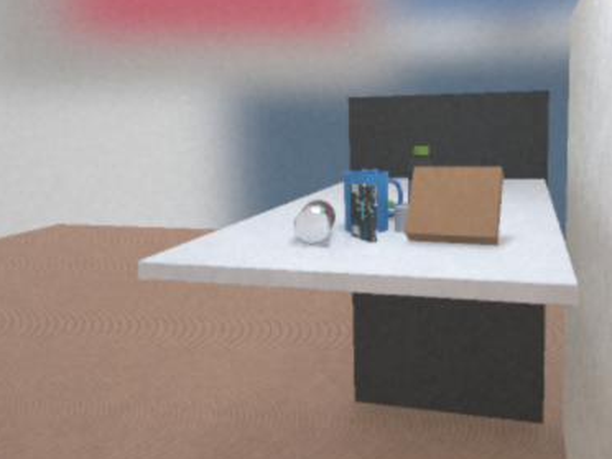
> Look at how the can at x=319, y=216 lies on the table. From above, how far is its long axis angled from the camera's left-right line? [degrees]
83
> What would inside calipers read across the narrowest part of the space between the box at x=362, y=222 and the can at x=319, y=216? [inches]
1.3
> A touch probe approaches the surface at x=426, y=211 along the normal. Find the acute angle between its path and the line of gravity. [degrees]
57
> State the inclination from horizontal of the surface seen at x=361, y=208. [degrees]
90
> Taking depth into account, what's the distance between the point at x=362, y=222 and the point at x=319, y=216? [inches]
3.4
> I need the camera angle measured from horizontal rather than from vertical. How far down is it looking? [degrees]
10
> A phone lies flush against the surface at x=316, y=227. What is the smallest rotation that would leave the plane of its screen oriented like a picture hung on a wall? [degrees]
0
